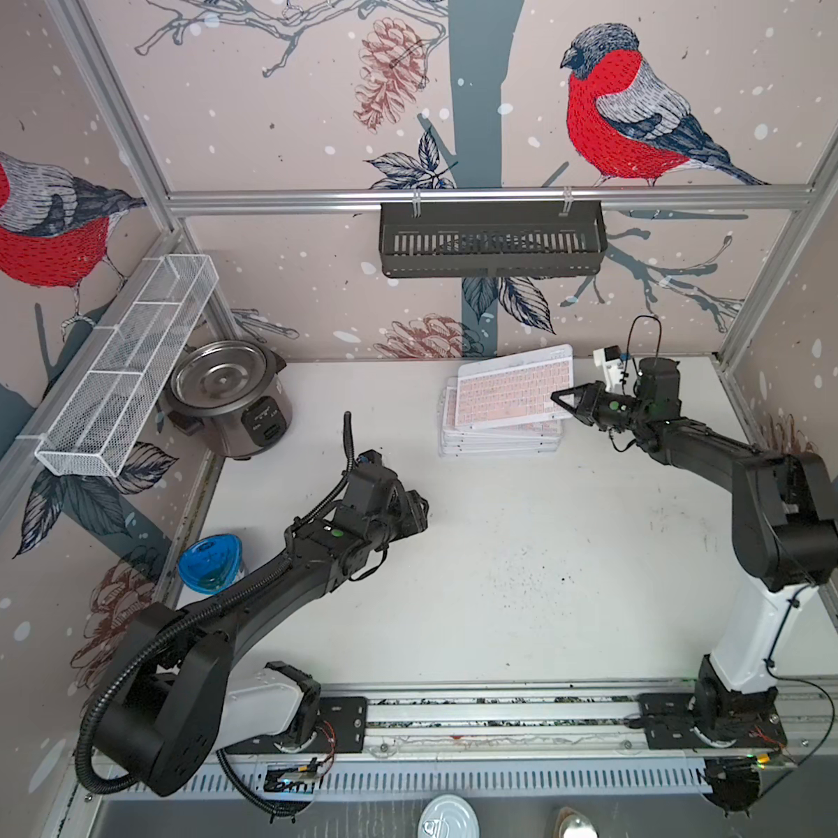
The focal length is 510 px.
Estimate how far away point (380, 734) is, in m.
0.739
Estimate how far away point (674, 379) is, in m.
0.772
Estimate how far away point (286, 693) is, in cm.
61.3
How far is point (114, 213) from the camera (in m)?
0.847
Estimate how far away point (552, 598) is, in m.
0.869
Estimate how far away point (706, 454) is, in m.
0.655
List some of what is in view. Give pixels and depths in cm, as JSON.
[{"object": "middle yellow keyboard", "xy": [503, 446], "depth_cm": 105.8}, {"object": "silver rice cooker", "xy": [230, 392], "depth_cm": 101.7}, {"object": "black hanging basket", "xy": [417, 239], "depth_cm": 95.7}, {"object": "white wire mesh shelf", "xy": [116, 381], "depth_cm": 77.3}]
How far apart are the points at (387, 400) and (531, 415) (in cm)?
34.7
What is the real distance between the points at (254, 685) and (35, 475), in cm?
38.1
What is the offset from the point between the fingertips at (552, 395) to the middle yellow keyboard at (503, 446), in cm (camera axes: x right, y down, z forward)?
-8.0, 10.5, 11.3
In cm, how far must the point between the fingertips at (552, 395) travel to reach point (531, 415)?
5.5
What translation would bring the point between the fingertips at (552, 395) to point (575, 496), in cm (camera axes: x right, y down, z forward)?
5.7, 19.9, 5.6
